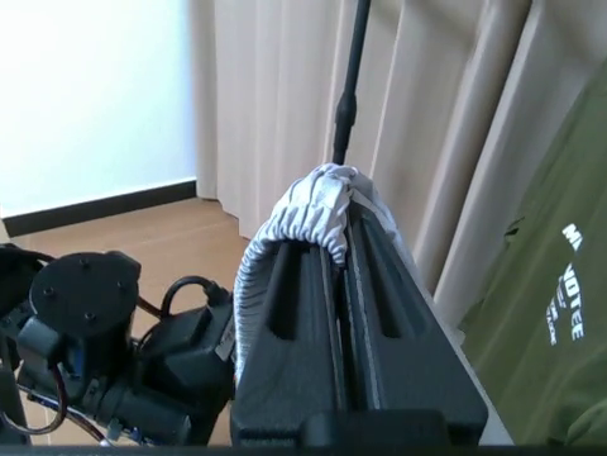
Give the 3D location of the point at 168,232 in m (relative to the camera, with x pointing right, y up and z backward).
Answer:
(-0.557, -0.020, -1.681)

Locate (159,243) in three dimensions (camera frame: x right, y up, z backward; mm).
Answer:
(-575, -65, -1628)

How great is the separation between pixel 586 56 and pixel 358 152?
46.1 cm

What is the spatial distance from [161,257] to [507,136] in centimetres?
131.2

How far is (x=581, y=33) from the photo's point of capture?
462 mm

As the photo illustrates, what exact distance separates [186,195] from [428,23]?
148.9cm

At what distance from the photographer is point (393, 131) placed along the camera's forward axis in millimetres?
697

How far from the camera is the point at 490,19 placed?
55.4cm

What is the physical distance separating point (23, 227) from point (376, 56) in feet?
5.180

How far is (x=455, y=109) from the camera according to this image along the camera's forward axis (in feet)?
2.045

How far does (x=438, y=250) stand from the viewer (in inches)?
29.59

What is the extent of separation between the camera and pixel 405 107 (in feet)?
2.175

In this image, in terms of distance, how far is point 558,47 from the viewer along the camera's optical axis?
0.482 meters

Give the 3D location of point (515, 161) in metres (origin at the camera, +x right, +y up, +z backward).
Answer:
(0.302, 0.094, -0.579)

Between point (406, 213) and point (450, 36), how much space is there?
30.8 centimetres

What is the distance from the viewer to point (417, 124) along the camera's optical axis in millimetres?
656

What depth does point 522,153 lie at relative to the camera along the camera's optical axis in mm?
566

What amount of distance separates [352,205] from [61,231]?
1.878 metres
